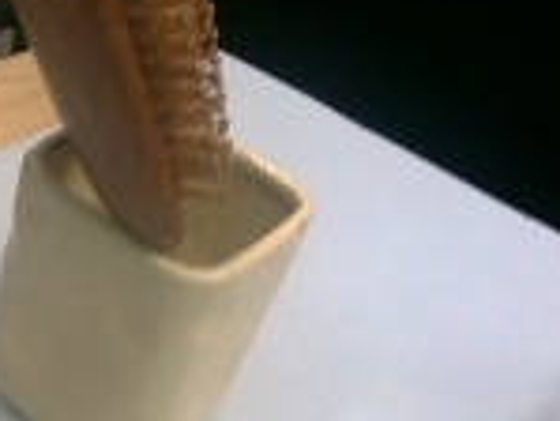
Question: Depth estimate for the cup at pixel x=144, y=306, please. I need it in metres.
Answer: ~0.246 metres.

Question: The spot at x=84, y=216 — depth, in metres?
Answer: ~0.244 metres.

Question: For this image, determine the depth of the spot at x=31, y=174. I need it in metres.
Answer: ~0.253 metres.

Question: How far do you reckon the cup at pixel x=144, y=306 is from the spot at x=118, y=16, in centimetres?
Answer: ~9.7 centimetres.

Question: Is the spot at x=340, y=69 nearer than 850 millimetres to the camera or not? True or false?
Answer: False.

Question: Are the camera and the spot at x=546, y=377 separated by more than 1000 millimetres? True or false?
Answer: False.

